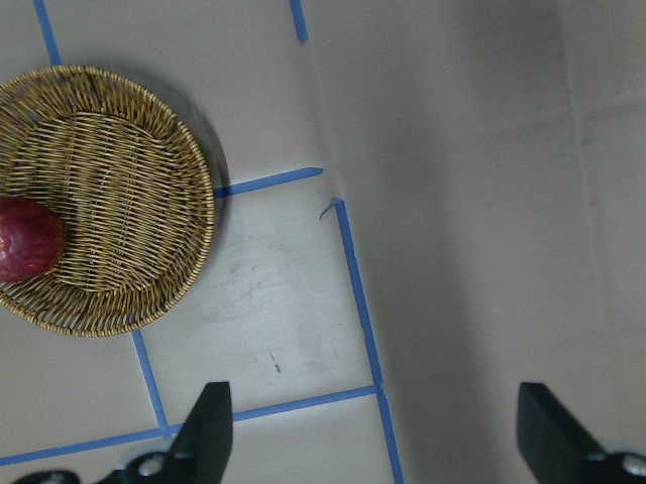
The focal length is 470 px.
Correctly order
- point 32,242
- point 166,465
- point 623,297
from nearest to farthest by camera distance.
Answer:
point 166,465
point 32,242
point 623,297

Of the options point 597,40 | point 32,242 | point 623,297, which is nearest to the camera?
point 32,242

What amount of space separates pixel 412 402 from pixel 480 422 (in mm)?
76

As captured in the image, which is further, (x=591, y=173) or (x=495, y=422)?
(x=495, y=422)

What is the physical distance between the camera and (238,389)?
0.49 meters

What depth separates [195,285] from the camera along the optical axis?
47.1 centimetres

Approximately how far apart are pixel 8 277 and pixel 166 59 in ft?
0.79

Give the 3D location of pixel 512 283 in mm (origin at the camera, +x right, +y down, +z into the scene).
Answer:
(185, 43, 468)

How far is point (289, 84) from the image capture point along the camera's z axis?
1.456 ft

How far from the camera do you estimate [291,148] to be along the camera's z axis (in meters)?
0.45

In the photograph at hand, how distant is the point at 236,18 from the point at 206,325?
30.0cm

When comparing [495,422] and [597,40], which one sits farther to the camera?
[495,422]

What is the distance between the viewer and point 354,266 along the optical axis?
1.531 ft

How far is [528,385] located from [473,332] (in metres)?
0.35

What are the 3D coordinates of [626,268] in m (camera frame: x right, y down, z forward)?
(0.299, 0.028, 0.466)

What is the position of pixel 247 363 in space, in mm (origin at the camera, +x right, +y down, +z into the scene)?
(-82, 126, 482)

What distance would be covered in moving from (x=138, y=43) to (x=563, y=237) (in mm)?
451

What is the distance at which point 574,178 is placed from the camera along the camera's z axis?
1.490 feet

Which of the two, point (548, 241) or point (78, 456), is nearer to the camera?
point (548, 241)

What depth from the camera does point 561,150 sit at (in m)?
0.45

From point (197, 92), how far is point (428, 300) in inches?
11.99

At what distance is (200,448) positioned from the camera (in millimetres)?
116

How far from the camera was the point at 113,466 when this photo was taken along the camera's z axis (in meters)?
0.50
